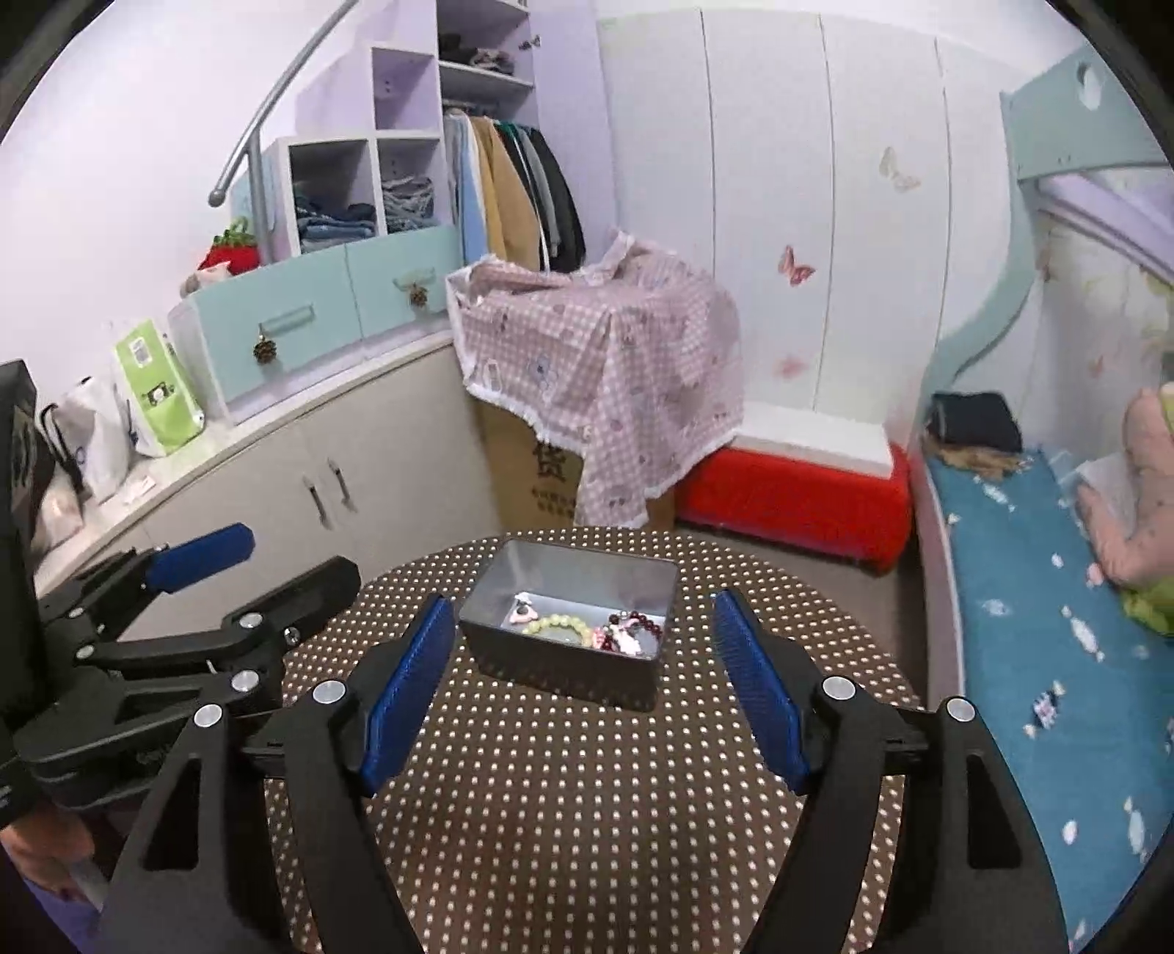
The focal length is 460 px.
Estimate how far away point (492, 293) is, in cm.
107.3
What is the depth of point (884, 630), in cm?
107.2
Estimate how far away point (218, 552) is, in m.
0.160
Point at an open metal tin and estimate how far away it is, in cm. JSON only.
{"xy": [565, 674], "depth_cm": 29.7}
